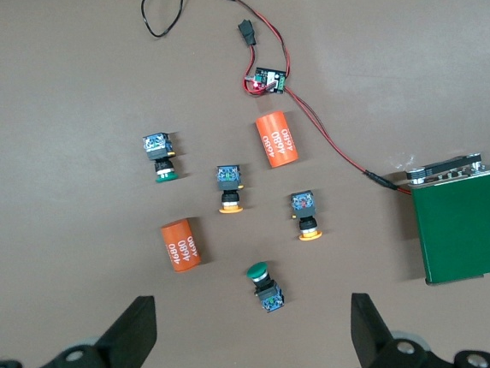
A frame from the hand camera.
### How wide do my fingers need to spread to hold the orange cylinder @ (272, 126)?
1.8 inches

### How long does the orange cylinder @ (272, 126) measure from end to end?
3.1 inches

